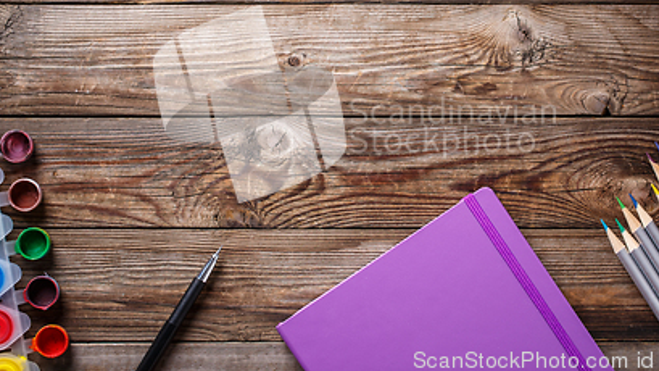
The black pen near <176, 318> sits 13.4 in from the camera.
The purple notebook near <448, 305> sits 13.6 in from the camera.
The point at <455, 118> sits 14.1 in from the camera.
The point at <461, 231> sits 13.8 in from the camera.
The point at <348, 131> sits 14.0 in from the camera.
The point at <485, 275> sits 13.7 in from the camera.
